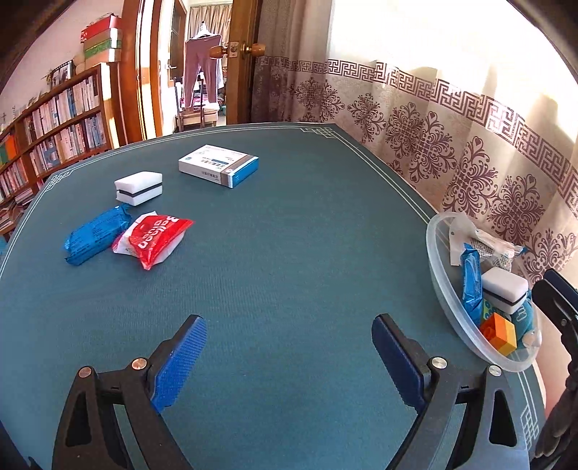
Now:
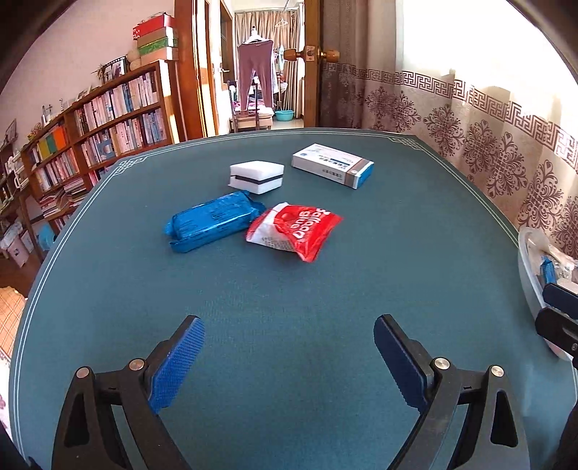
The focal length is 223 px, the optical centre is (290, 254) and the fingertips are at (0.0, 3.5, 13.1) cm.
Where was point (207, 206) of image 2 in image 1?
[92, 223]
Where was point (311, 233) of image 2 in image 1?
[155, 242]
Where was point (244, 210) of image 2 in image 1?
[115, 224]
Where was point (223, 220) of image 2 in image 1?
[99, 235]
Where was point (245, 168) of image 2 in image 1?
[124, 183]
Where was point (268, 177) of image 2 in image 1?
[142, 188]
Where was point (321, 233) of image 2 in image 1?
[167, 240]
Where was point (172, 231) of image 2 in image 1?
[69, 247]
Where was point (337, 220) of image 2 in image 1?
[189, 225]
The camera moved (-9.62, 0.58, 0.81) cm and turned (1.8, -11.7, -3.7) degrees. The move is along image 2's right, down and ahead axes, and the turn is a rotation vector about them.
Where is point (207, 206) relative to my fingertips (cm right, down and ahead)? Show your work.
In image 1: (92, 223)
Lens distortion: too large to triangulate
Depth by eye ≈ 20.7 cm
Right of the camera ≈ -8.3 cm
Down from the camera ≈ -4.7 cm
From the fingertips = (right, down, depth) − fingertips = (-8.3, -4.7, 20.7) − (0.0, 3.5, 13.1) = (-8.3, -8.2, 7.6) cm
Would the fingertips close on that exact spot? no
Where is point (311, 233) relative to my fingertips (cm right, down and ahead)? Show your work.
In image 1: (155, 242)
Lens distortion: too large to triangulate
Depth by eye ≈ 17.8 cm
Right of the camera = (x − centre x) × depth ÷ focal length = (311 − 290) × 17.8 ÷ 223 = 1.7 cm
Down from the camera = (y − centre y) × depth ÷ focal length = (233 − 254) × 17.8 ÷ 223 = -1.7 cm
From the fingertips = (right, down, depth) − fingertips = (1.7, -1.7, 17.8) − (0.0, 3.5, 13.1) = (1.7, -5.2, 4.7) cm
Would the fingertips close on that exact spot? no
